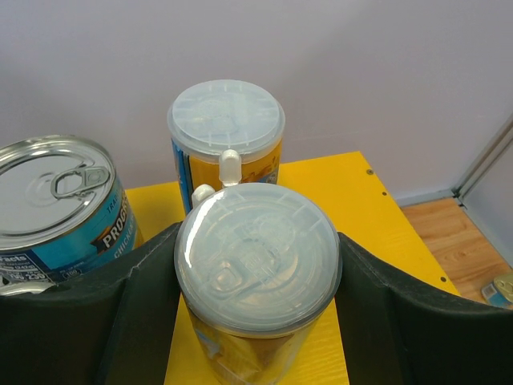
Between the tin located at 68,220 and the white lid located at 259,268, the one lying at greater depth is the tin.
In reality, the white lid located at 259,268 is 6.1 cm wide.
